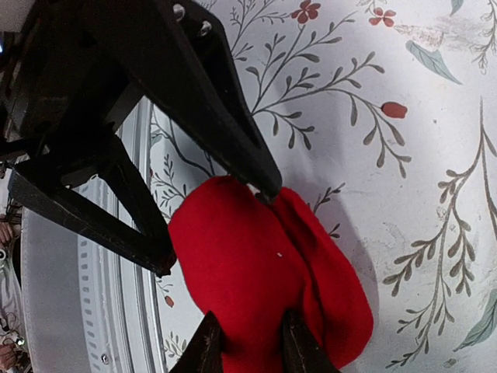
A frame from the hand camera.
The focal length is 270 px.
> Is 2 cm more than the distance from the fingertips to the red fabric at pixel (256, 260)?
no
